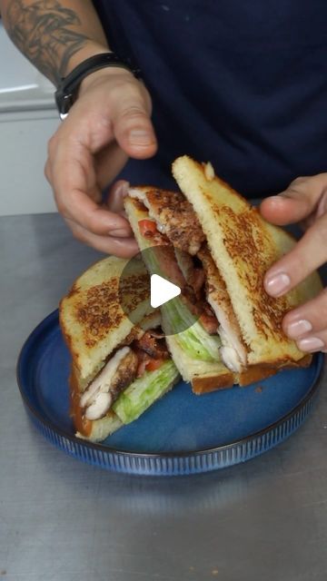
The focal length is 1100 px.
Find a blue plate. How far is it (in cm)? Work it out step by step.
Location: (170, 417)
Endpoints: (23, 398), (295, 428)
Span in the image = √((295 − 23)² + (428 − 398)²) = 274 px
Real span ≈ 18.8 cm
Depth = focal length × real span ÷ span in the image = 1100 × 18.8 ÷ 274 = 75.5 cm
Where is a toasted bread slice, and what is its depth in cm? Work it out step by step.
Location: (245, 261)
Endpoints: (185, 156), (291, 363)
Span in the image = √((291 − 185)² + (363 − 156)²) = 233 px
Real span ≈ 16.5 cm
Depth = focal length × real span ÷ span in the image = 1100 × 16.5 ÷ 233 = 77.9 cm
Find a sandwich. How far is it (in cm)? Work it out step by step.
Location: (217, 278)
Endpoints: (173, 163), (257, 379)
Span in the image = √((257 − 173)² + (379 − 163)²) = 232 px
Real span ≈ 16.5 cm
Depth = focal length × real span ÷ span in the image = 1100 × 16.5 ÷ 232 = 78.2 cm
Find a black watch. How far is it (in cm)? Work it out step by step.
Location: (81, 73)
Endpoints: (55, 99), (119, 56)
Span in the image = √((119 − 55)² + (99 − 56)²) = 77 px
Real span ≈ 6.1 cm
Depth = focal length × real span ÷ span in the image = 1100 × 6.1 ÷ 77 = 87.1 cm
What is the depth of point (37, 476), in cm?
73.5
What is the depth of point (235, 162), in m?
1.045
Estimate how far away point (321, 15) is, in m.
0.954
